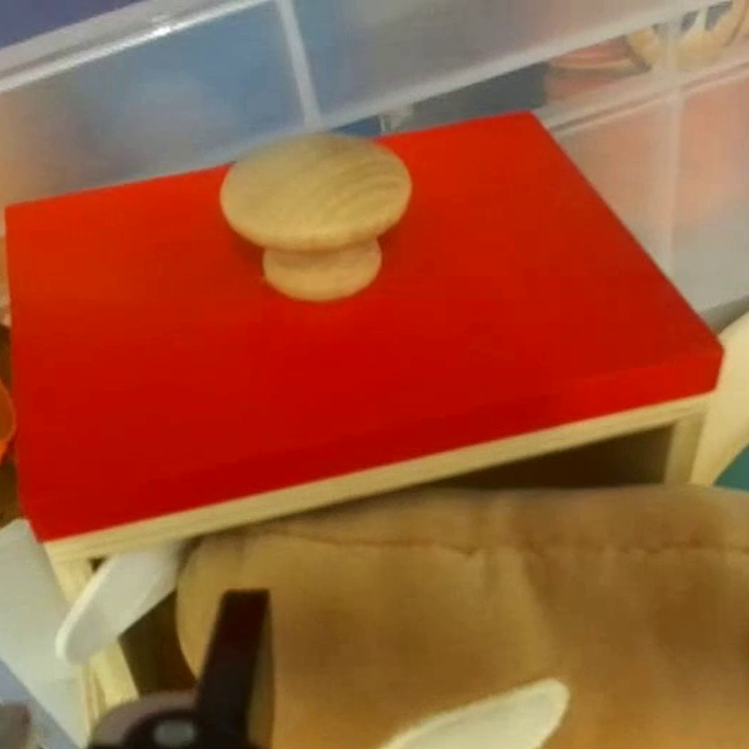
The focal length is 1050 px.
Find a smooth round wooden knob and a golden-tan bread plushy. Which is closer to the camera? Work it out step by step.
Smooth round wooden knob: at (315, 191), depth ≈ 17.8 cm
Golden-tan bread plushy: at (558, 651), depth ≈ 15.7 cm
Compare the depths: 15.7 < 17.8
Answer: golden-tan bread plushy
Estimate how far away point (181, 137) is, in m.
0.222
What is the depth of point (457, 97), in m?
0.235
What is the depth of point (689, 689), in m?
0.155
